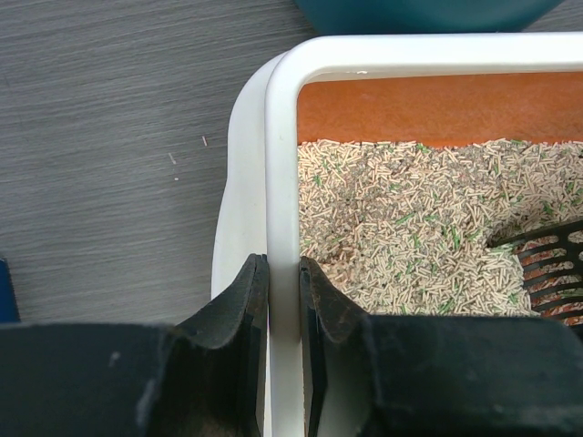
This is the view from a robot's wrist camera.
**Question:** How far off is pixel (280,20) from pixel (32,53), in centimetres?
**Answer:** About 21.1 centimetres.

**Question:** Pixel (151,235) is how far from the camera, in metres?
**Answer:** About 0.298 metres.

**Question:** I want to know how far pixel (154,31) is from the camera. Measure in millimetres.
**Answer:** About 299 millimetres.

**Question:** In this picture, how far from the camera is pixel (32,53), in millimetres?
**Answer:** About 299 millimetres.

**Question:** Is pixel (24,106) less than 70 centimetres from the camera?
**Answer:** Yes.

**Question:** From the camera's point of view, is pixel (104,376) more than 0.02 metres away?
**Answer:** Yes.

